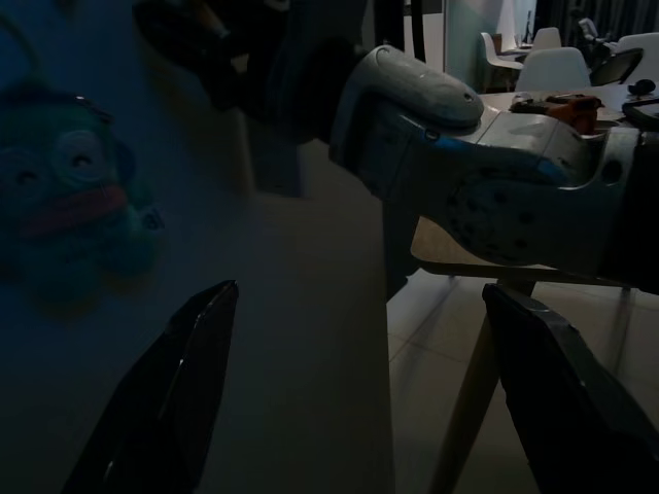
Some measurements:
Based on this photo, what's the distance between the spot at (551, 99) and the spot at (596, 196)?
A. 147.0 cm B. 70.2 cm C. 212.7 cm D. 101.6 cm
B
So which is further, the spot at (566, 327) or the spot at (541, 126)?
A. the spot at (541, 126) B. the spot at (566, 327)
A
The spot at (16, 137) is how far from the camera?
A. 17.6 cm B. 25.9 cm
A
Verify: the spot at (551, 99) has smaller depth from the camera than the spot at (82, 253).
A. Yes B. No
B
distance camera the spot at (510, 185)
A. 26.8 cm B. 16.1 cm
B
